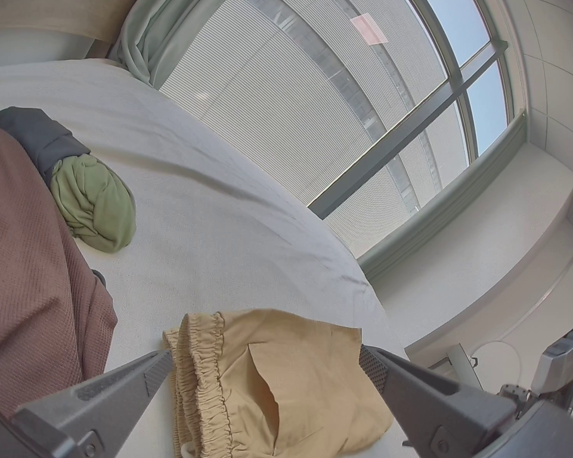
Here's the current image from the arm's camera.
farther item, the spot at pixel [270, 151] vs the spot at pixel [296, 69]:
the spot at pixel [270, 151]
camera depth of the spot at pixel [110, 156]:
24.9 centimeters
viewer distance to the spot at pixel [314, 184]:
147.0 centimeters
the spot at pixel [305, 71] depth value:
98.8 centimeters
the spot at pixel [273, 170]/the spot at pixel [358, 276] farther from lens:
the spot at pixel [273, 170]
